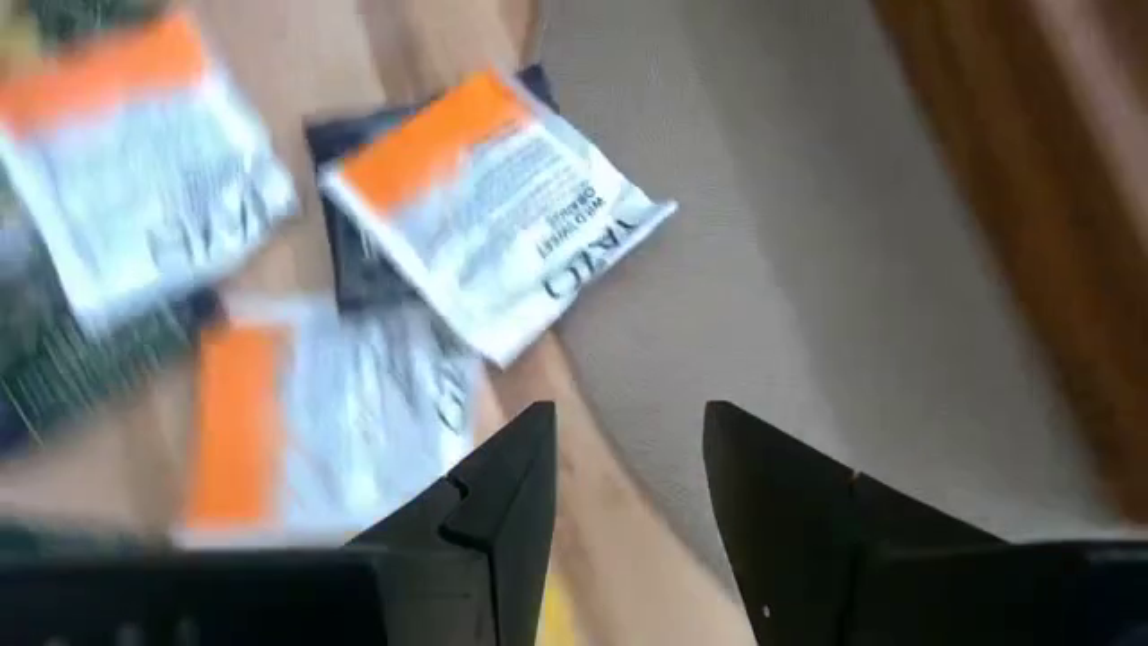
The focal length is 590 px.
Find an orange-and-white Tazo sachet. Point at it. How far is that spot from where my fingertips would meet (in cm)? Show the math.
Where the fingertips would meet: pixel (639, 425), depth ≈ 10.9 cm
Orange-and-white Tazo sachet: pixel (499, 212), depth ≈ 16.6 cm
Ahead = object depth − fingertip depth = 16.6 − 10.9 = 5.7 cm
Right of the fingertips ≈ -3.4 cm
Down from the fingertips ≈ -5.1 cm
Distance = √(ahead² + right² + down²) = √(5.7² + (-3.4)² + (-5.1)²) = 8.4 cm
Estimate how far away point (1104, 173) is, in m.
0.136
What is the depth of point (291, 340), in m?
0.163
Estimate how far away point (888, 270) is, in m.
0.176
